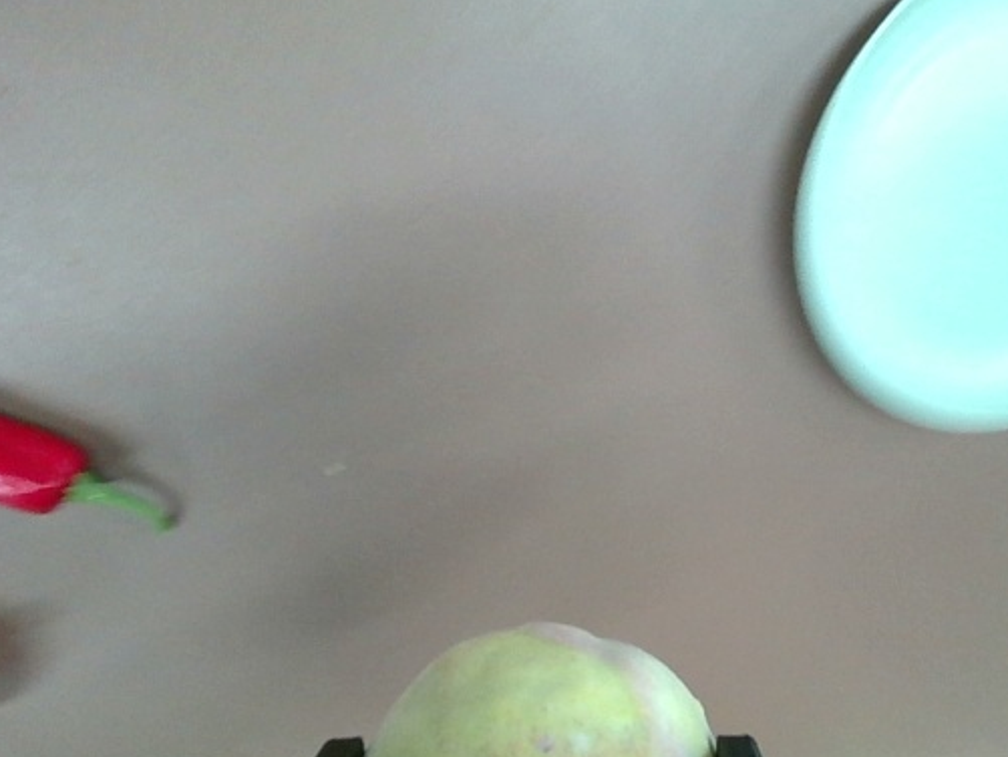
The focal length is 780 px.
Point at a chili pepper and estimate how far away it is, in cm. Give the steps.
Location: (9, 462)
Endpoints: (41, 513), (64, 440)
Span in pixels = √((64 - 41)² + (513 - 440)²) = 77 px
Actual span ≈ 3.7 cm
Depth = focal length × actual span / span in pixels = 780 × 3.7 / 77 = 37.5 cm
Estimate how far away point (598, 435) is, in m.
0.417
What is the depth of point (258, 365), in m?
0.385
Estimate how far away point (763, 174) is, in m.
0.366
